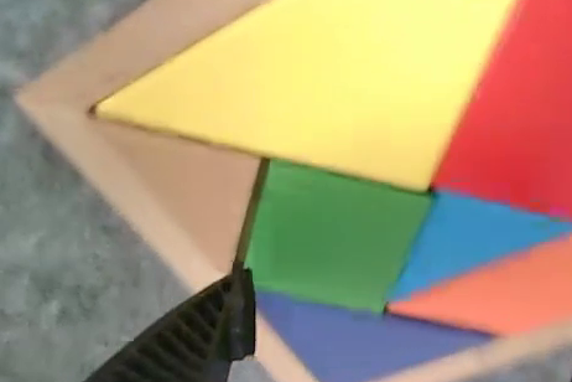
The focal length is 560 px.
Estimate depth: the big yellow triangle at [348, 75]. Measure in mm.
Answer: 106
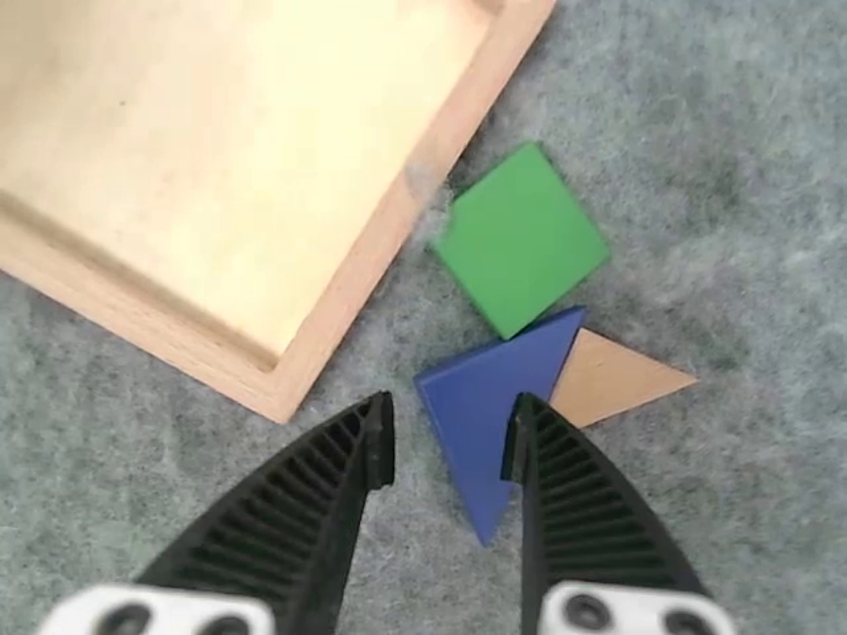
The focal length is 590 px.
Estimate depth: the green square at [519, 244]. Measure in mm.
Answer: 151
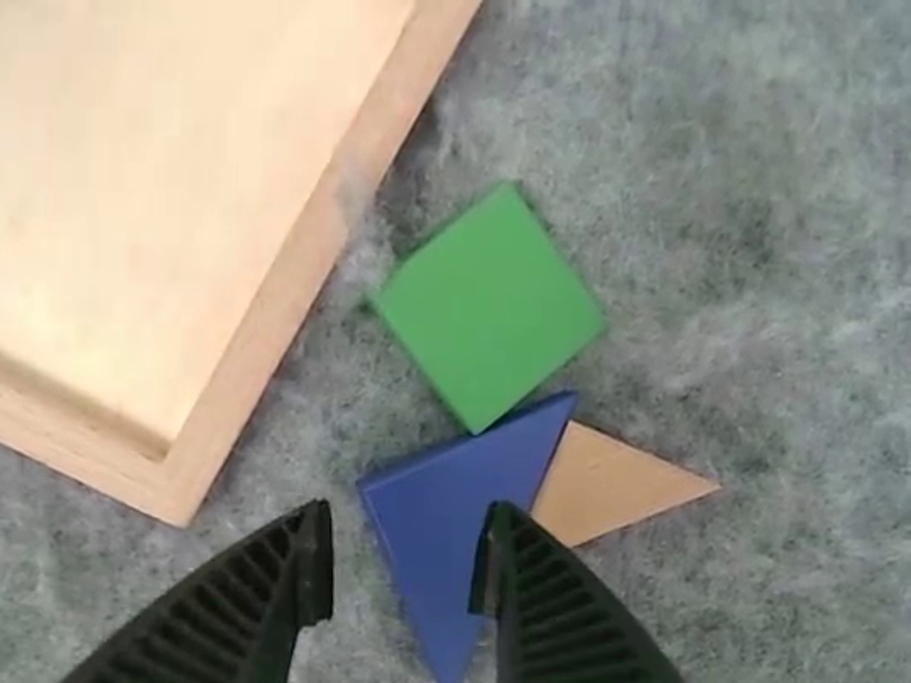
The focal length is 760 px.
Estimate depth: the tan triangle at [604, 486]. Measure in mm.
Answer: 156
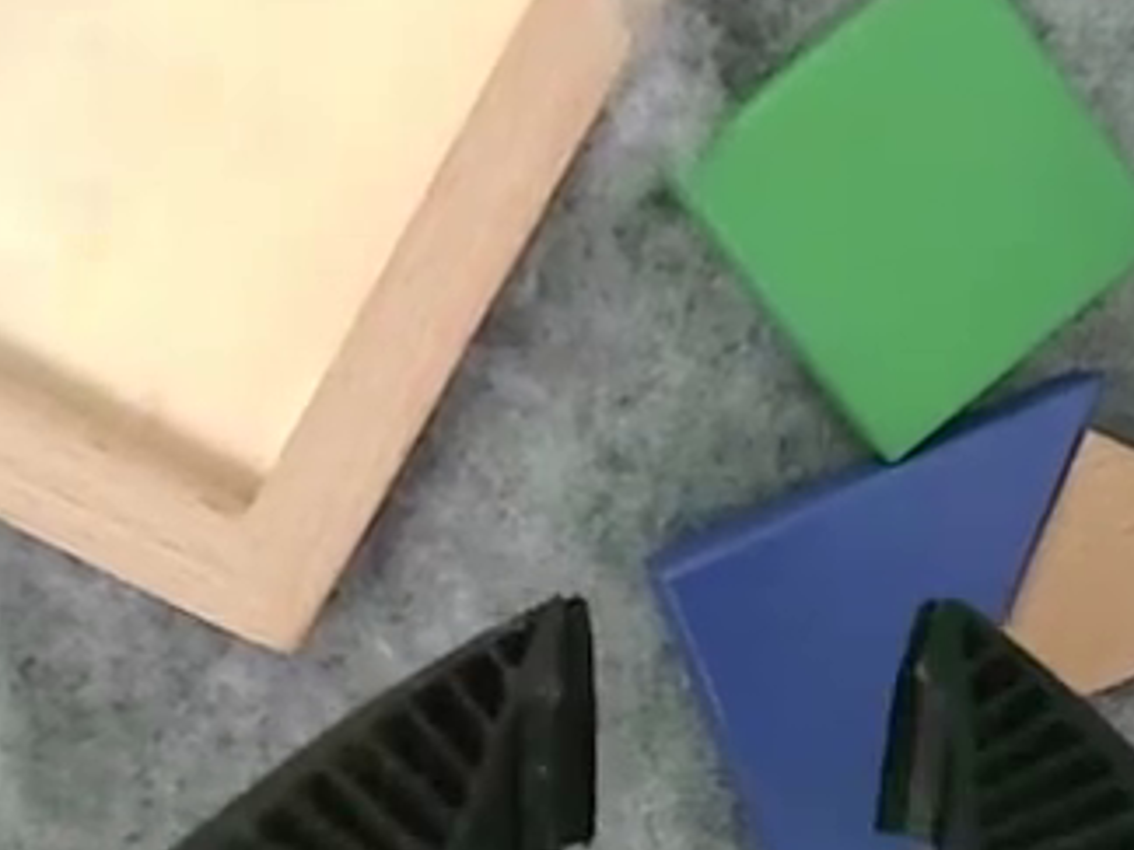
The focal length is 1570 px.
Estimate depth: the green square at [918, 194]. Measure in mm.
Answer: 151
